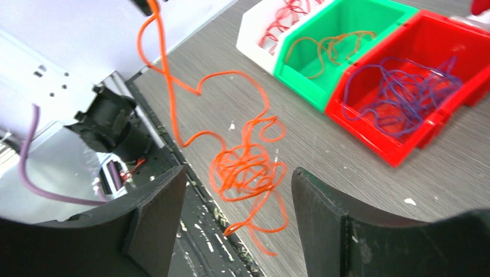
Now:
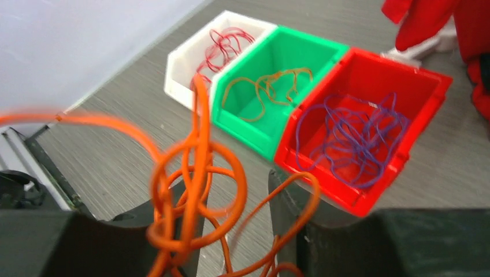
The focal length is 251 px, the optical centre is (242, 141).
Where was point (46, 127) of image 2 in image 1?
[140, 73]
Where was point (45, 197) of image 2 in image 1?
[141, 123]
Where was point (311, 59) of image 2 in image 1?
[377, 22]
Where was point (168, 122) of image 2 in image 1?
[237, 75]
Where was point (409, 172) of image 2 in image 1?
[455, 136]
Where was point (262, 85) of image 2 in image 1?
[325, 46]
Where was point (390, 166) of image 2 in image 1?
[429, 120]
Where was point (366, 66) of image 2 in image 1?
[432, 29]
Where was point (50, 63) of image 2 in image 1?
[146, 19]
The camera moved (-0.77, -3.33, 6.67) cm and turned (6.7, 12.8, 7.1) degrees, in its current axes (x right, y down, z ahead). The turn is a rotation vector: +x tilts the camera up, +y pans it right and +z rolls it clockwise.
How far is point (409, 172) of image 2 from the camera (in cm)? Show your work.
In image 1: (455, 136)
Lens distortion: small
With the camera's turn undone = (455, 136) rotated by (-6.7, -12.8, -7.1) degrees = (373, 145)
Shift in x = 373 − 409 = -36 px
Pixels from centre = 373 − 242 = 131 px
Depth = (focal length × move right − pixels from centre × move ahead) / shift = (251 × (-0.77) − 131 × 6.67) / (-36) = (-193.27 − 873.77) / (-36) = -1067.04 / (-36) = 29.6 cm
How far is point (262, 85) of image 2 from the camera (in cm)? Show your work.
In image 1: (325, 46)
Lens distortion: small
With the camera's turn undone = (325, 46) rotated by (-6.7, -12.8, -7.1) degrees = (255, 76)
Shift in y = 76 − 85 = -9 px, too small to triangulate
Depth by eye ≈ 41.1 cm
